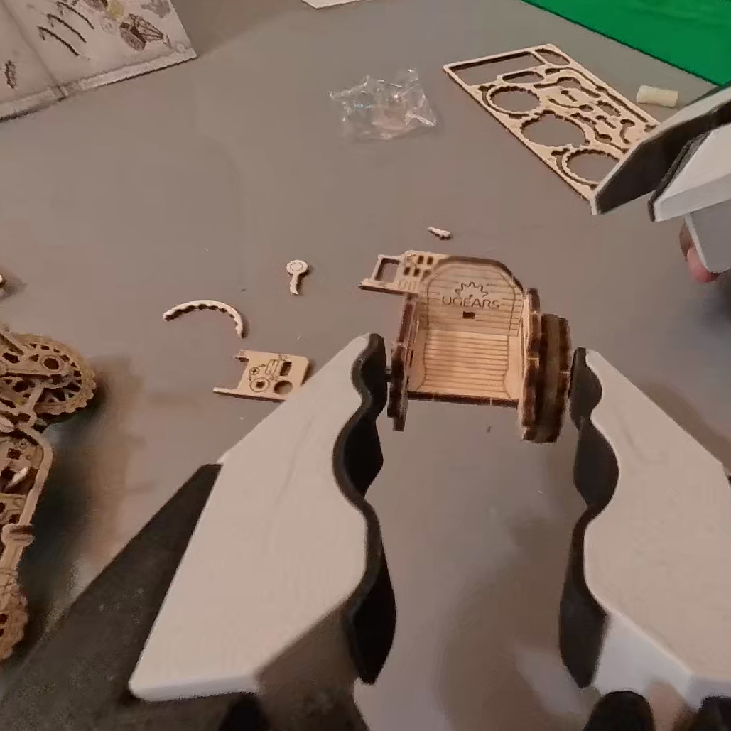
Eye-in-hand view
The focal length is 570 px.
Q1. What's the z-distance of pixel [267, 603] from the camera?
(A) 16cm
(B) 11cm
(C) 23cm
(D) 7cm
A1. (D) 7cm

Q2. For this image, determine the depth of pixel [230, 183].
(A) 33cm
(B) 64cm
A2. (A) 33cm

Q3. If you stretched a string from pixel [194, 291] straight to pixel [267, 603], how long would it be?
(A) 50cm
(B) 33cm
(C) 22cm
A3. (C) 22cm

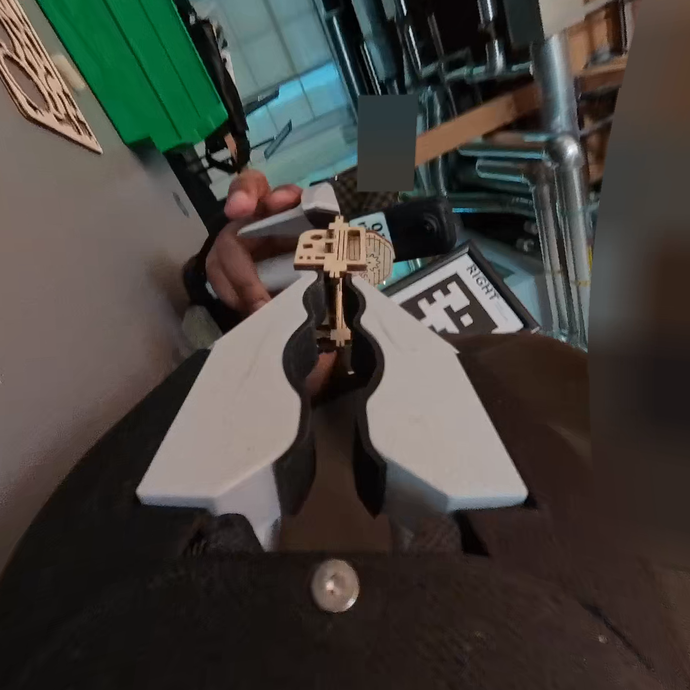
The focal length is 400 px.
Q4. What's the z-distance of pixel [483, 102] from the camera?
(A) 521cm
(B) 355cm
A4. (B) 355cm

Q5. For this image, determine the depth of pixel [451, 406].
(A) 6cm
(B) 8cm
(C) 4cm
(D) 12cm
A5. (B) 8cm

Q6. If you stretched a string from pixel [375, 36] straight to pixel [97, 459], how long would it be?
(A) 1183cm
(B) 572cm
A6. (B) 572cm

